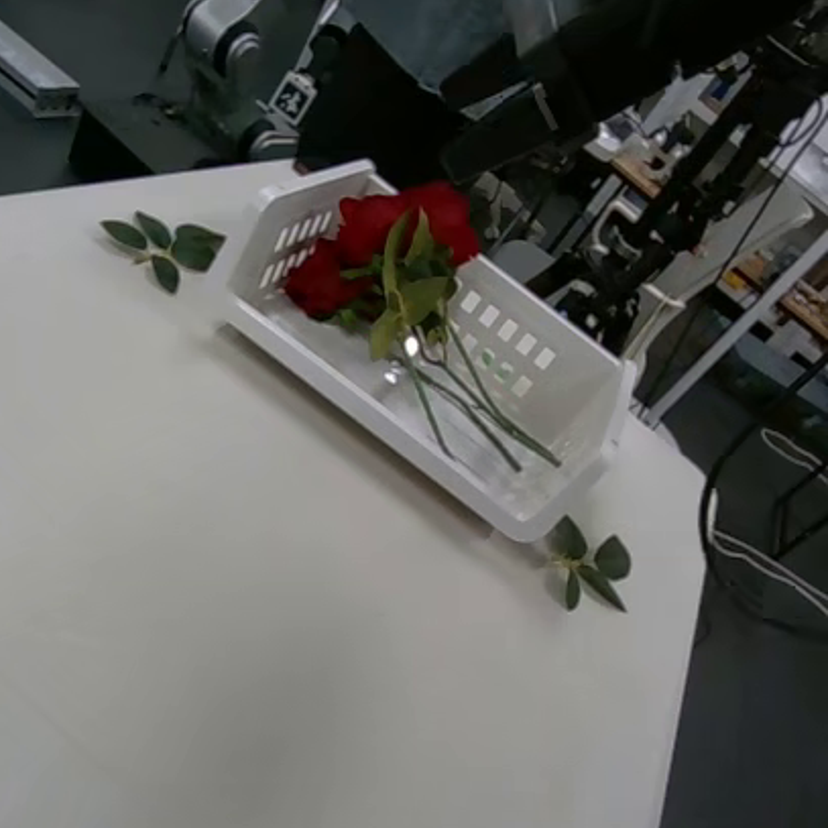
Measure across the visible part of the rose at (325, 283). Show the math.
Physical span ≈ 5.8 cm
Edges: (304, 262), (347, 305)
Span in pixels = √((347 − 304)² + (305 − 262)²) = 61 px
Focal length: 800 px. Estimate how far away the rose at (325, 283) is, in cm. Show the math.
Depth = focal length × physical span ÷ span in pixels = 800 × 5.8 ÷ 61 = 76.1 cm
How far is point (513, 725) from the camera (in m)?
0.564
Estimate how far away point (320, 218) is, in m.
0.782
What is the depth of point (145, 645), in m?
0.456
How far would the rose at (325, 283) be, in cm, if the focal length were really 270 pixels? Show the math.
Depth = focal length × physical span ÷ span in pixels = 270 × 5.8 ÷ 61 = 25.7 cm
